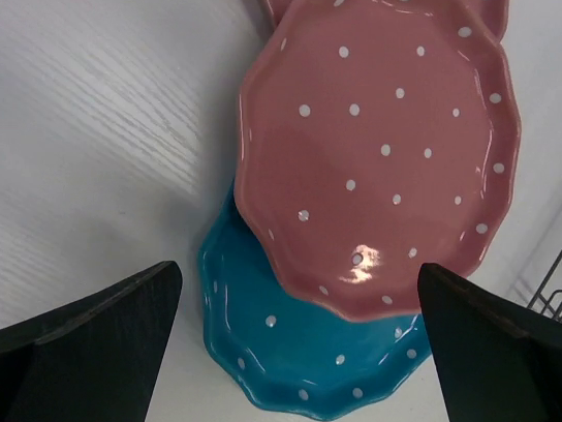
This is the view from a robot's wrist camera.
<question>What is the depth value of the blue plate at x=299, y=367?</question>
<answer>26.8 cm</answer>
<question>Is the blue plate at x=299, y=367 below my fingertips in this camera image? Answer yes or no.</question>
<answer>yes</answer>
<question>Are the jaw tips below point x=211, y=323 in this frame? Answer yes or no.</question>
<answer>no</answer>
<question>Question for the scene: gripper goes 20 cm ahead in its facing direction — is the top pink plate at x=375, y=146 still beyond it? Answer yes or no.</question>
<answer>no</answer>
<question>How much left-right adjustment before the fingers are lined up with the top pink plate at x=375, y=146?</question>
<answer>right by 4.2 cm</answer>
